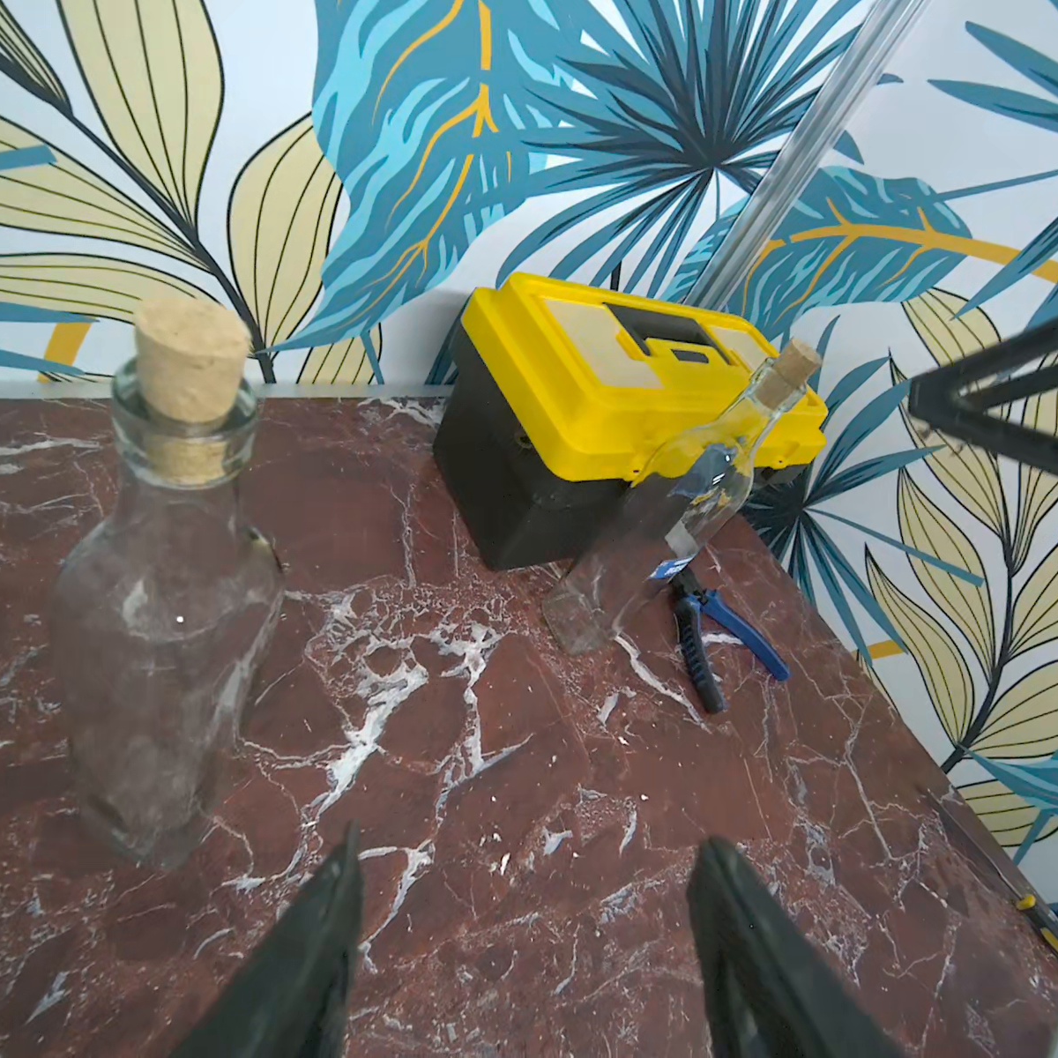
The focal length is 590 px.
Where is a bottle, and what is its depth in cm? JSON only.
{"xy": [692, 487], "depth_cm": 38.6}
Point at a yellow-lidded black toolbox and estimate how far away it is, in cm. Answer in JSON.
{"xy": [592, 372], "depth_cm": 41.7}
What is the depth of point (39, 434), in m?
0.40
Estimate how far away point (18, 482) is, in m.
0.38
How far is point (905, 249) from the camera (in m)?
0.63
